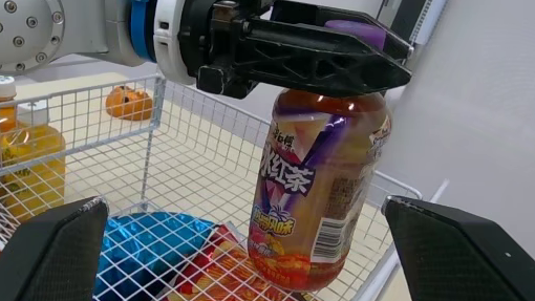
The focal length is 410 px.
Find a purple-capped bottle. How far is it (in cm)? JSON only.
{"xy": [325, 141], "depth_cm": 20.9}
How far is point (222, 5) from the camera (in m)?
0.198
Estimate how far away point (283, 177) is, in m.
0.229
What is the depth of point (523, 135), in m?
0.619
